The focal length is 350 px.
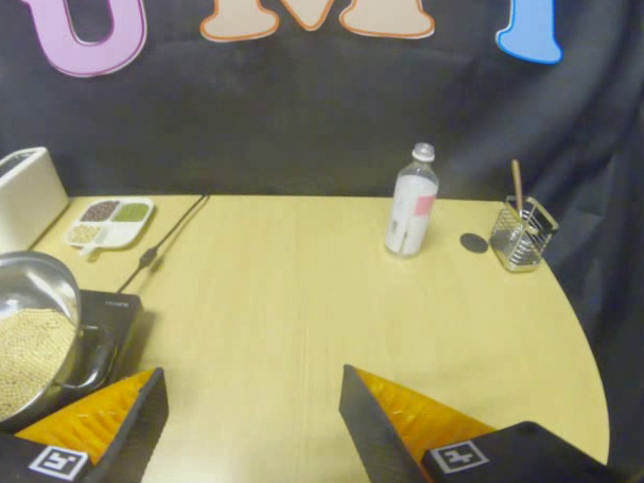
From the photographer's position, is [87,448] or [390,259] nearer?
[87,448]

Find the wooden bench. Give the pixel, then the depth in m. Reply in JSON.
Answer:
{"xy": [312, 344], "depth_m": 0.398}

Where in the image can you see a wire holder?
(520, 233)

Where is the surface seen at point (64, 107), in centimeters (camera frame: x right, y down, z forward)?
(-47.6, -29.7, 46.2)

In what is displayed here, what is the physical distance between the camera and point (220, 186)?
645 millimetres

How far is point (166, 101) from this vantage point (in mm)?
498

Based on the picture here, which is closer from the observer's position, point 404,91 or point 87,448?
point 87,448

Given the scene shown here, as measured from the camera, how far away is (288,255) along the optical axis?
53.1 centimetres

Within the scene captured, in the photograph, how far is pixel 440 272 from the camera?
51.2 cm

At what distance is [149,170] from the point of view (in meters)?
0.60

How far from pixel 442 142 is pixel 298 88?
0.944 ft

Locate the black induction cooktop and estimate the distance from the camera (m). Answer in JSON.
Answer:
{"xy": [110, 316], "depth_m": 0.343}

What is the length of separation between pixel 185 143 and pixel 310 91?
0.831 feet

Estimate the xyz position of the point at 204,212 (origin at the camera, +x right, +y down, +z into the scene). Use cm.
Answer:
(-22.2, -6.2, 61.4)

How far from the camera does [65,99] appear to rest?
45.0 cm

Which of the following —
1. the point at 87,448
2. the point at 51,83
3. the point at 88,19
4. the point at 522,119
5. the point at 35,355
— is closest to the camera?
the point at 87,448

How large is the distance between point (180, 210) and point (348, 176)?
0.34 metres

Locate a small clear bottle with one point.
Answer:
(411, 213)

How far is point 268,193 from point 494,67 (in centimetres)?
52.7

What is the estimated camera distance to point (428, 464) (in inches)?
2.94

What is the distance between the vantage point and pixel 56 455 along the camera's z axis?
0.172 ft
